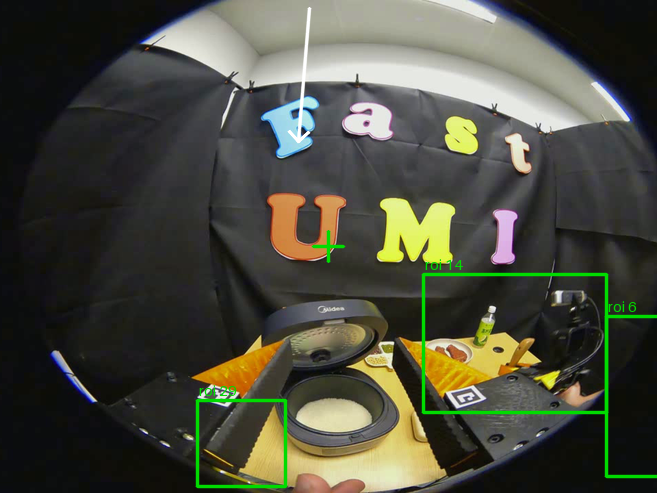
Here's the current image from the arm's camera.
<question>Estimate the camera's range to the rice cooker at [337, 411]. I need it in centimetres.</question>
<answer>36.3 centimeters</answer>
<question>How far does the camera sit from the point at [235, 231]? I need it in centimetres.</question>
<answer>84.7 centimeters</answer>
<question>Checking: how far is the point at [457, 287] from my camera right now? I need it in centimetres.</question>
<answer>82.2 centimeters</answer>
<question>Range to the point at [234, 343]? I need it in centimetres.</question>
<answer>90.2 centimeters</answer>
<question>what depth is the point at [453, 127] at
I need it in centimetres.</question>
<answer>73.7 centimeters</answer>
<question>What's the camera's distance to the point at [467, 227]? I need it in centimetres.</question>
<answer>80.0 centimeters</answer>
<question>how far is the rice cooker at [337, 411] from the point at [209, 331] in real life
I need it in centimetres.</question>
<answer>68.9 centimeters</answer>
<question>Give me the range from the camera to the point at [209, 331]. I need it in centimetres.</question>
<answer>79.1 centimeters</answer>
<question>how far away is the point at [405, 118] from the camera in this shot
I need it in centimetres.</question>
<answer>76.1 centimeters</answer>
